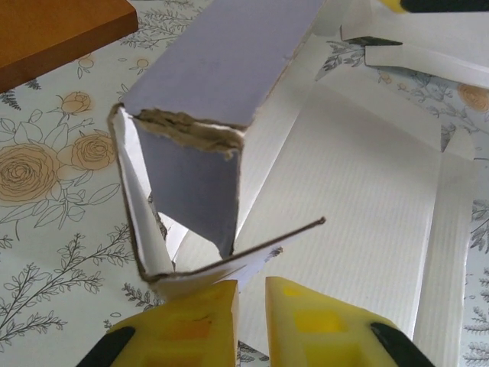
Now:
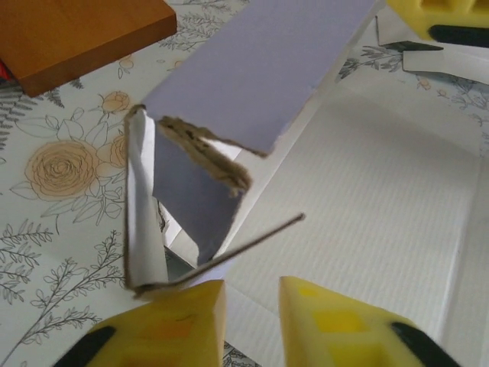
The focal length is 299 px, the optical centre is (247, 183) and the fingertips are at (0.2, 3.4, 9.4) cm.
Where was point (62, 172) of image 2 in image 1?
[20, 176]
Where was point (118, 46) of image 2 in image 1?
[75, 45]
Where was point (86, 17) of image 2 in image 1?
[40, 15]
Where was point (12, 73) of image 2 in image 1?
out of view
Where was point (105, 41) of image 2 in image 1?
[61, 40]
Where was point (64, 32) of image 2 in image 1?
[16, 31]
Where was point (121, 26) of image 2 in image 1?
[79, 24]
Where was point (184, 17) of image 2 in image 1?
[146, 14]
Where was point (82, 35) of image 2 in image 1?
[37, 34]
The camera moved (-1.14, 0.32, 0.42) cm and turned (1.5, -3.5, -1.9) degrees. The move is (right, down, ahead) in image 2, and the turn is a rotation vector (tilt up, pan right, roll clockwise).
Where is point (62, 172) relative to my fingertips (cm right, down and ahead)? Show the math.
Same point in image 1: (20, 176)
Lens distortion: small, but the point shifts too little to triangulate reliably
Estimated depth ≈ 17.8 cm
Right of the camera = (x - centre x) * depth / focal length = (62 - 247) * 17.8 / 299 = -11.0 cm
Down from the camera = (y - centre y) * depth / focal length = (172 - 183) * 17.8 / 299 = -0.7 cm
From the fingertips = (right, down, depth) - fingertips = (-11.0, -0.7, 17.8) - (0.2, 3.4, 9.4) = (-11.2, -4.1, 8.4) cm
Between the fingers? no
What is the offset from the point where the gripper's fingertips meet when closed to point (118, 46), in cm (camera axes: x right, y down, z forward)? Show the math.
Same point in image 1: (75, 45)
Lens distortion: small, but the point shifts too little to triangulate reliably
Estimated depth ≈ 21.1 cm
Right of the camera ≈ -9.2 cm
Down from the camera ≈ -9.8 cm
From the fingertips = (right, down, depth) - fingertips = (-9.2, -9.8, 21.1) - (0.2, 3.4, 9.4) = (-9.4, -13.2, 11.7) cm
Between the fingers? no
